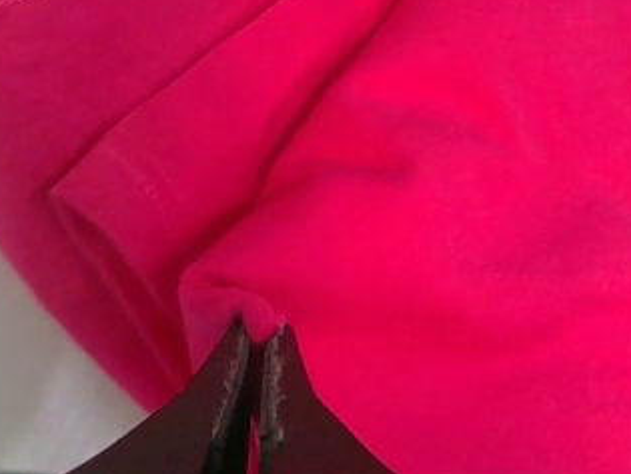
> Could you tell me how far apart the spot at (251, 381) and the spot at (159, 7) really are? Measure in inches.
Close to 4.1 in.
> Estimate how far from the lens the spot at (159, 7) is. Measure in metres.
About 0.185 m.
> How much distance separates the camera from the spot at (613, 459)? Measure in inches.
8.2 in or so.
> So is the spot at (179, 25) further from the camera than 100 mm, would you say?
yes
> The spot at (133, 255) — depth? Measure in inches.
Its depth is about 6.7 in.
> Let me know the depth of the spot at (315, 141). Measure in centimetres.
I'd estimate 18.8 cm.
